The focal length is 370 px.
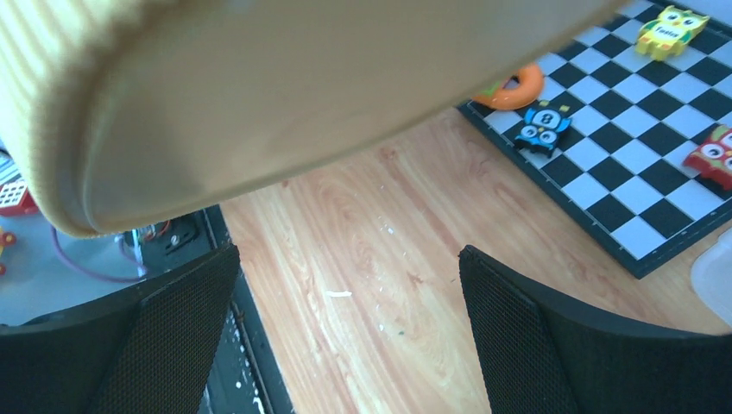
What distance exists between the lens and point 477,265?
0.127 meters

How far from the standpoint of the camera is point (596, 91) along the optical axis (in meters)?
0.478

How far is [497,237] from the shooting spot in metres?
0.454

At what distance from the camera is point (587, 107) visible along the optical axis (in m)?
0.472

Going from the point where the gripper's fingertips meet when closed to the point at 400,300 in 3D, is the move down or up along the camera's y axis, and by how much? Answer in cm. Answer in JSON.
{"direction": "down", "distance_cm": 9.8}

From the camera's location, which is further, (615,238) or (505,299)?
(615,238)

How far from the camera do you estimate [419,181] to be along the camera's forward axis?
1.712 ft

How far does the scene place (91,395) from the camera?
0.229 feet

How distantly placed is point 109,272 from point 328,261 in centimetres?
39.6

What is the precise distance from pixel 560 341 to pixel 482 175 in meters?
0.446

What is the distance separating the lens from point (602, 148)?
44.2 cm

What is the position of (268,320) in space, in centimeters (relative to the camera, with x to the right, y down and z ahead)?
(-12.5, 15.4, 49.4)

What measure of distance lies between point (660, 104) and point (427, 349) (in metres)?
0.406

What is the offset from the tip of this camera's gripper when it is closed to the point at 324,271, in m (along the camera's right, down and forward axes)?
(-0.046, 0.071, 0.354)

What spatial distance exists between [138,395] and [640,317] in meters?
0.447

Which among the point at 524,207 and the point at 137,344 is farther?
the point at 524,207

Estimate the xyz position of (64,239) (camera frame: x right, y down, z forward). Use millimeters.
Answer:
(-561, 65, 691)

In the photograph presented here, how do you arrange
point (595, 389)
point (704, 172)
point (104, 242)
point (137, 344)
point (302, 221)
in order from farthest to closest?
point (104, 242) > point (302, 221) > point (704, 172) > point (137, 344) > point (595, 389)

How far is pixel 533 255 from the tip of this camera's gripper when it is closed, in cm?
35.1

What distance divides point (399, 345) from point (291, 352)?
0.139 m

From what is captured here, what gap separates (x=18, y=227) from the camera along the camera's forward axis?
748 millimetres

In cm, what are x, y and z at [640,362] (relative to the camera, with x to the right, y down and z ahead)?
(4.0, 2.3, 5.3)

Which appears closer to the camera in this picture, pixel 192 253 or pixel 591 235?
pixel 591 235

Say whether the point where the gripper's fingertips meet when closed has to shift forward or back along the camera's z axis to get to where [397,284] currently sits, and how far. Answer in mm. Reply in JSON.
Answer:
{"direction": "forward", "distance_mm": 316}

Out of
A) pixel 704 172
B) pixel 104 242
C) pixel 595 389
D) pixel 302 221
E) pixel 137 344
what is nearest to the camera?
pixel 595 389

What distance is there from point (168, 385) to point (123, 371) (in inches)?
0.86

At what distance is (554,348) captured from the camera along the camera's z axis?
7.6 centimetres
